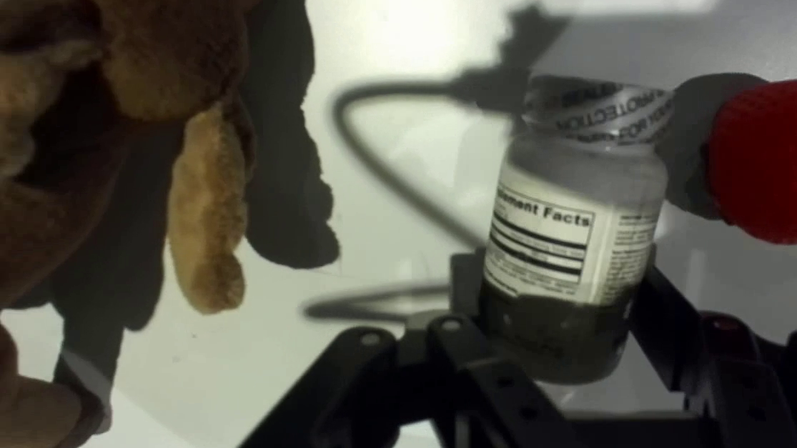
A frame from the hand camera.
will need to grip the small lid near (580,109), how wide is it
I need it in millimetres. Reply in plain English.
The estimated width of the small lid near (580,109) is 15 millimetres.
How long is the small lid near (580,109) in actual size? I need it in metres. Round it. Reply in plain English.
The true length of the small lid near (580,109), not its pixel size, is 0.04 metres.
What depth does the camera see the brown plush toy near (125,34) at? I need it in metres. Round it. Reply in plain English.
The brown plush toy near (125,34) appears at a camera distance of 0.12 metres.
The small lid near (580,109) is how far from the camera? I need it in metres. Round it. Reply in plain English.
The distance between the lens and the small lid near (580,109) is 0.13 metres.
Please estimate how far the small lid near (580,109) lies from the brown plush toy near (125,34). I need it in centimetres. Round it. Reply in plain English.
Straight-line distance, the small lid near (580,109) to the brown plush toy near (125,34): 11 centimetres.
